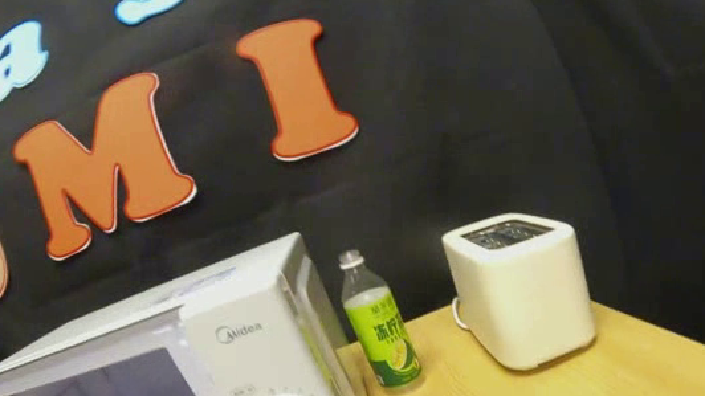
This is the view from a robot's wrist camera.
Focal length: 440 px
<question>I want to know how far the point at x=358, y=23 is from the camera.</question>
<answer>0.730 meters.</answer>
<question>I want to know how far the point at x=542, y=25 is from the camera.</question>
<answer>0.754 meters.</answer>
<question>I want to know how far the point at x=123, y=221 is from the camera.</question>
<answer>0.685 meters.</answer>
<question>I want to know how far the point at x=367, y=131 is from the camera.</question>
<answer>0.721 meters.</answer>
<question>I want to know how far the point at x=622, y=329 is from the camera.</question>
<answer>0.378 meters.</answer>
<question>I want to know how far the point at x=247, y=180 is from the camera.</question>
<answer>0.703 meters.</answer>
